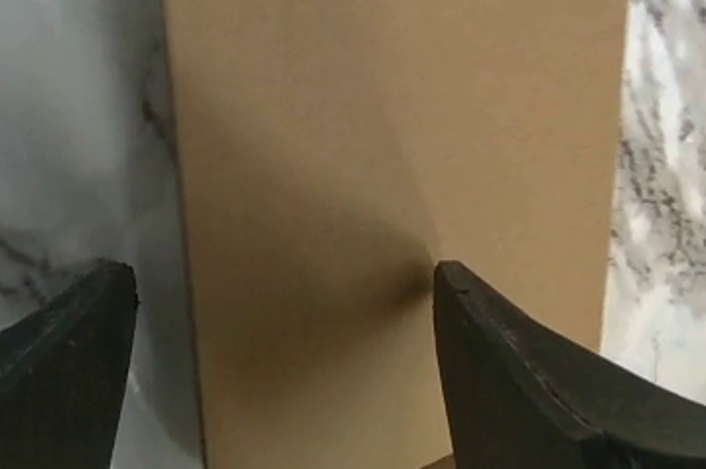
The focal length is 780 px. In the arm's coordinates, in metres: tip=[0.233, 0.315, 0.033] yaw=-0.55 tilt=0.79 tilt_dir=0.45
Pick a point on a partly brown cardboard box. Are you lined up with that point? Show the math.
Partly brown cardboard box: pixel (397, 10)
Where the gripper would land if it went straight down: (281, 269)
Error right in the picture ≈ 0.017 m
Error up in the picture ≈ 0.049 m
Picture right, in the arm's axes = (cos(yaw), sin(yaw)) = (cos(-0.55), sin(-0.55)) = (0.853, -0.523)
Picture up, in the arm's axes = (-sin(yaw), cos(yaw)) = (0.523, 0.853)
Move = error right · picture right + error up · picture up = 0.017 · (0.853, -0.523) + 0.049 · (0.523, 0.853) = (0.040, 0.033) m
Goal = tip + move = (0.233, 0.315) + (0.040, 0.033) = (0.273, 0.348) m
Distance to move = √(0.040² + 0.033²) = 0.052 m
Lined up (within 0.02 m)? 0.052 ≥ 0.02, so no
